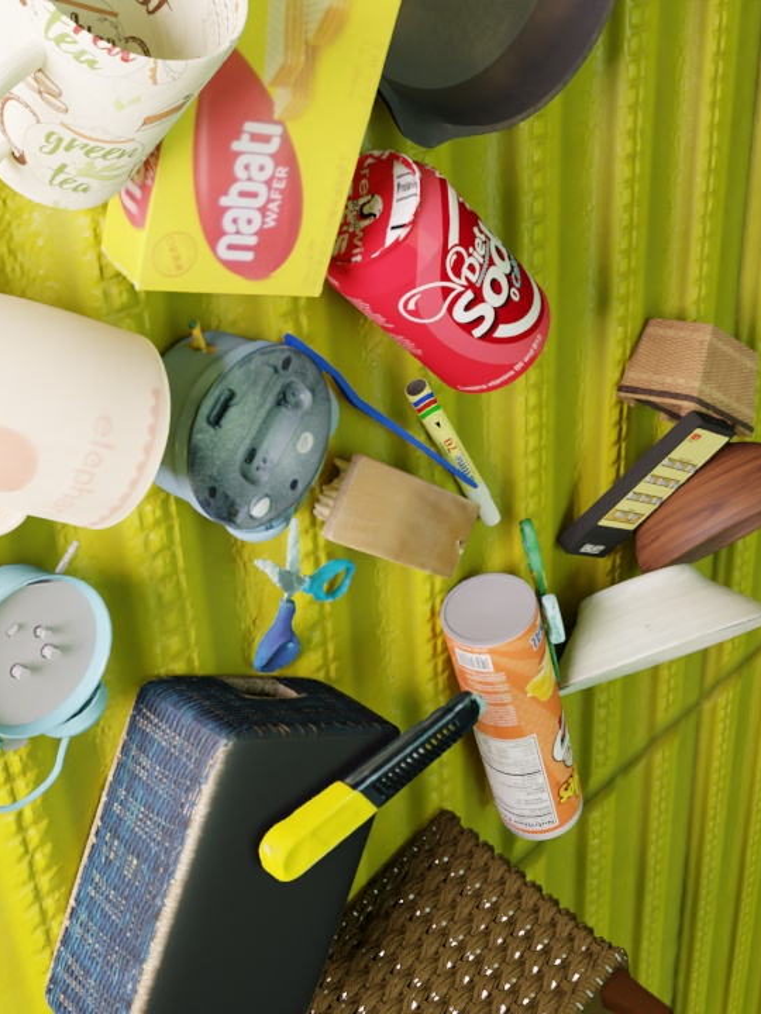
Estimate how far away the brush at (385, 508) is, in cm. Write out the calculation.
Edge pixels: (322, 487), (464, 548)
Actual size across the view ≈ 8.7 cm
Size in pixels = sqrt((464 - 322)^2 + (548 - 487)^2) = 155 px
Focal length ≈ 1290 px
Depth = focal length * actual size / size in pixels = 1290 * 8.7 / 155 = 72.4 cm
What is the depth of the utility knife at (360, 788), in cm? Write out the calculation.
Edge pixels: (263, 869), (480, 697)
Actual size across the view ≈ 14.8 cm
Size in pixels = sqrt((480 - 263)^2 + (869 - 697)^2) = 277 px
Depth = focal length * actual size / size in pixels = 1290 * 14.8 / 277 = 68.9 cm
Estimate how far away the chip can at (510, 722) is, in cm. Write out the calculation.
Edge pixels: (478, 574), (554, 838)
Actual size across the view ≈ 18.6 cm
Size in pixels = sqrt((554 - 478)^2 + (838 - 574)^2) = 275 px
Depth = focal length * actual size / size in pixels = 1290 * 18.6 / 275 = 87.3 cm
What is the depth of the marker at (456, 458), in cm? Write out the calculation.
Edge pixels: (411, 380), (495, 525)
Actual size across the view ≈ 10.0 cm
Size in pixels = sqrt((495 - 411)^2 + (525 - 380)^2) = 168 px
Depth = focal length * actual size / size in pixels = 1290 * 10.0 / 168 = 76.8 cm
